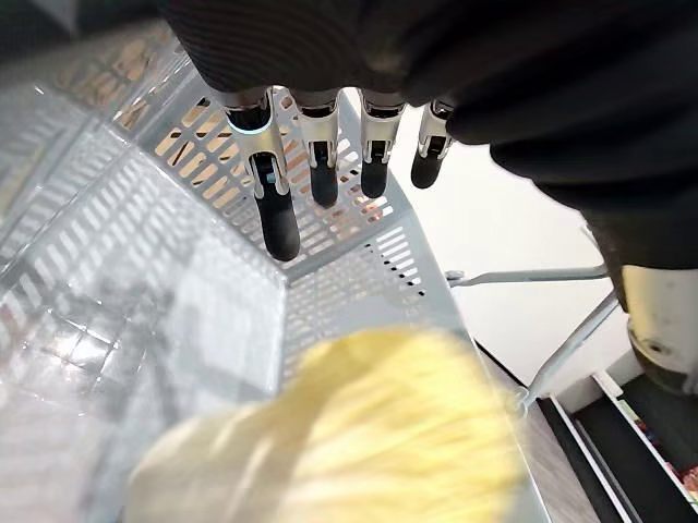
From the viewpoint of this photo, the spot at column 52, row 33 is 0.11 m away.
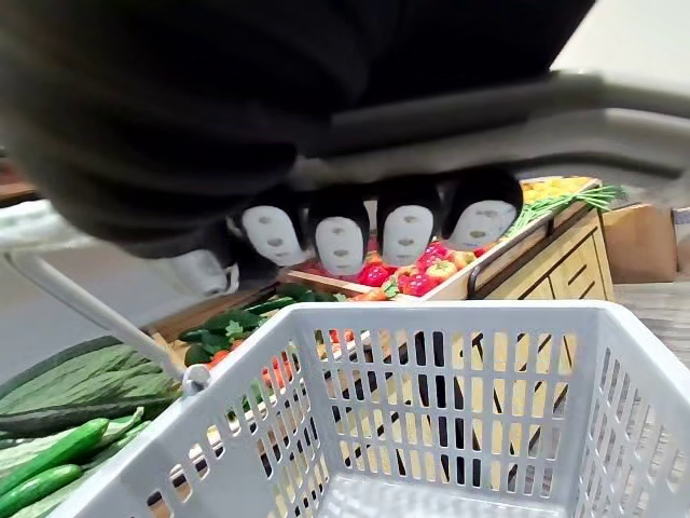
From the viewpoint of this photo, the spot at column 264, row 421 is 0.25 m away.
